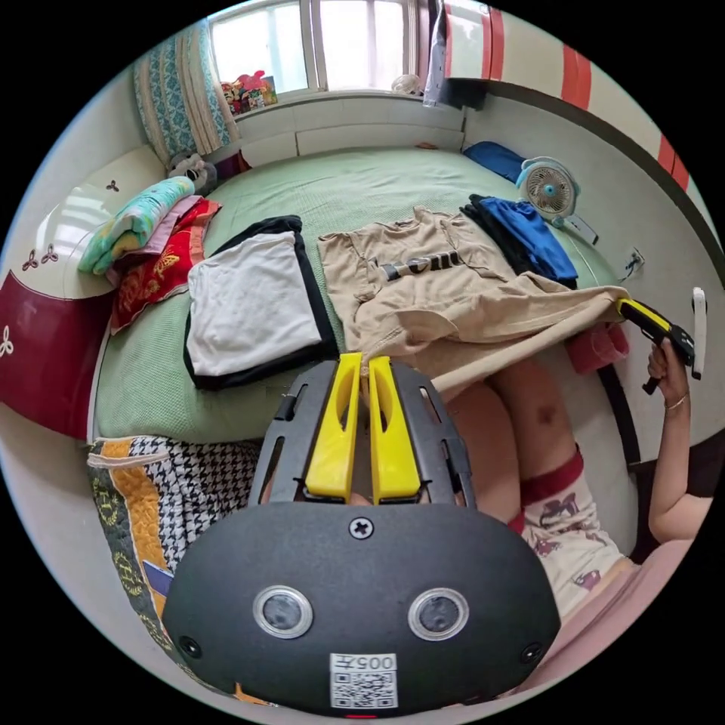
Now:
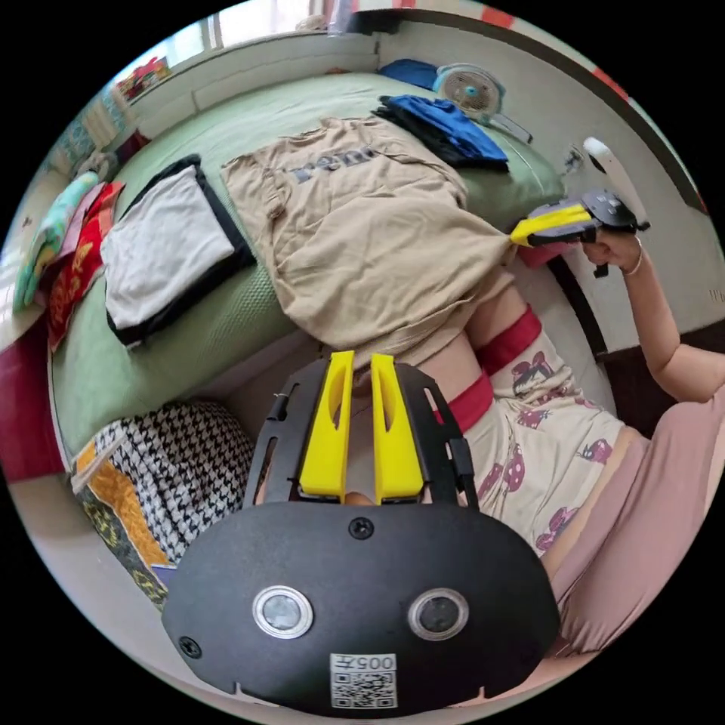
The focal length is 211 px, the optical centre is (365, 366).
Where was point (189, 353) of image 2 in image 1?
[256, 414]
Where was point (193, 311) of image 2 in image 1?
[270, 381]
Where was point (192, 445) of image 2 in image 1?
[225, 481]
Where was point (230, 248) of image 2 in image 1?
[318, 338]
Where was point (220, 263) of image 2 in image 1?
[306, 348]
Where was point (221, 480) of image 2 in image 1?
hidden
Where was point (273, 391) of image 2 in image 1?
hidden
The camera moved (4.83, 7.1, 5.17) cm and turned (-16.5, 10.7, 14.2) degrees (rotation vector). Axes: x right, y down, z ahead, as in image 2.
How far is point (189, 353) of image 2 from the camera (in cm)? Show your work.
In image 1: (256, 414)
Lens distortion: too large to triangulate
Depth by eye ~ 29.6 cm
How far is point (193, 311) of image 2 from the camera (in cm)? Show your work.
In image 1: (270, 381)
Lens distortion: too large to triangulate
Depth by eye ~ 28.5 cm
